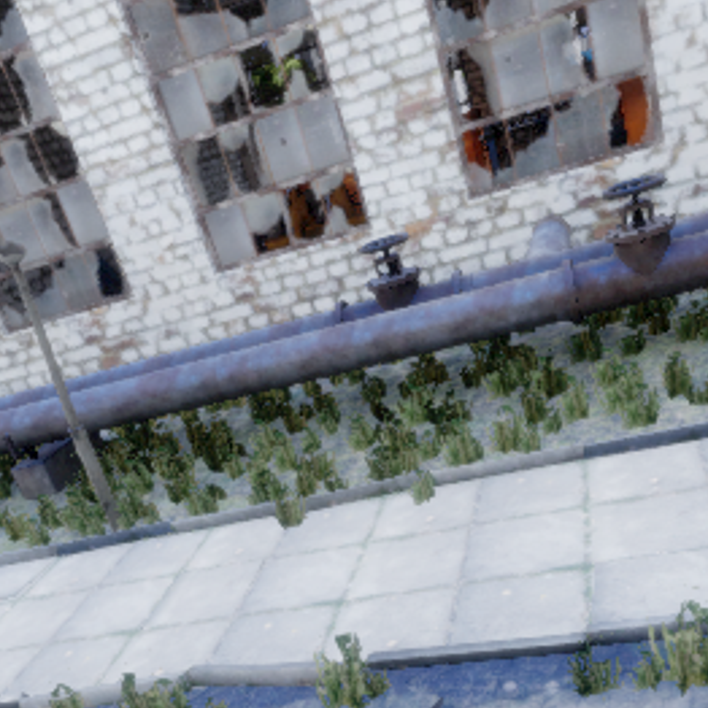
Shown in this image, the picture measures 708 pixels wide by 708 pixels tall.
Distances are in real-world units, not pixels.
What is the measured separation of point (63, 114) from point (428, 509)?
1047 cm

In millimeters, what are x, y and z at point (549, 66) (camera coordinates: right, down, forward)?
(10365, -14395, 50341)

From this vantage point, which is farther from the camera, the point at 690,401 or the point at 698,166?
the point at 698,166

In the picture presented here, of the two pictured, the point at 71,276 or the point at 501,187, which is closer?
the point at 501,187

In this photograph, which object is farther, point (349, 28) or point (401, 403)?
point (349, 28)

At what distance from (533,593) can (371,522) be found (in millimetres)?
2356

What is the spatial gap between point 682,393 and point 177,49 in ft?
81.6

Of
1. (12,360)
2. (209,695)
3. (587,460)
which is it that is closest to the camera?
(209,695)

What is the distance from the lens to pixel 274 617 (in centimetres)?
696

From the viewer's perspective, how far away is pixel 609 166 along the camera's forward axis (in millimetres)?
13776

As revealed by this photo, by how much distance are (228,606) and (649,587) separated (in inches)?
142

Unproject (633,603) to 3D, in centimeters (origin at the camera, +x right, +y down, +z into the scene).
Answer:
(189, 169, 560)

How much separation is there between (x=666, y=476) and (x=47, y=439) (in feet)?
27.6

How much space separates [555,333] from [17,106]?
1416 cm

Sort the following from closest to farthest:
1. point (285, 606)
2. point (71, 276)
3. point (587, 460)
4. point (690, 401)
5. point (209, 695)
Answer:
point (209, 695) → point (285, 606) → point (587, 460) → point (690, 401) → point (71, 276)

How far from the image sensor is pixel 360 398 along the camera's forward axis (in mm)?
12362

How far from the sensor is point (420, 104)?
14.1m

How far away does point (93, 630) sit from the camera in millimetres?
7710

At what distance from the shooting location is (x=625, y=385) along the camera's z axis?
9485 mm

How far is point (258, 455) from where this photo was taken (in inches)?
399

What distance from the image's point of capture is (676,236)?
10574 mm

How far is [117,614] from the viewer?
25.9ft

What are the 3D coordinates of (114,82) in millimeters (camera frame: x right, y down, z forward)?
(-3781, -4063, 15084)
